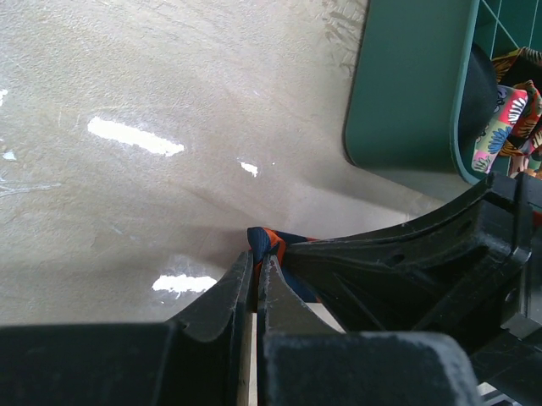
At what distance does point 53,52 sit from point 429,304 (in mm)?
189

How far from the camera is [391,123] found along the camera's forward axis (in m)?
0.199

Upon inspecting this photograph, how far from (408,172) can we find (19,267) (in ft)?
0.680

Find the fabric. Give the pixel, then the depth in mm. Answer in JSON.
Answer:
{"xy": [269, 241], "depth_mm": 149}

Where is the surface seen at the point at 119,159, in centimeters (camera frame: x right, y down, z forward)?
(-7.2, -2.1, 15.1)

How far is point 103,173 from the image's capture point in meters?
0.147

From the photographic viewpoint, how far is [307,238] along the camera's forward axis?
0.217 meters

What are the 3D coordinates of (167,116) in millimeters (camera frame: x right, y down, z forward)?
(-54, -44, 162)

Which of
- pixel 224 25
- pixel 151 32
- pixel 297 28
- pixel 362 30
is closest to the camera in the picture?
pixel 151 32

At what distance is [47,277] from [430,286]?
0.160 meters

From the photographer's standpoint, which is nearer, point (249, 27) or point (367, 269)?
point (367, 269)

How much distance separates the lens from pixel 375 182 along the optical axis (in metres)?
0.262

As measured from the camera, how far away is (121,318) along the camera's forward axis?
6.19 inches

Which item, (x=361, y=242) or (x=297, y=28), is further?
(x=297, y=28)

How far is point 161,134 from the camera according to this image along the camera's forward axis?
0.529 feet

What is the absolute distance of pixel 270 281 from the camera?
0.347 ft

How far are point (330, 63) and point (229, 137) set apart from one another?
0.095 m

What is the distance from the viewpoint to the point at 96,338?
1.29 inches
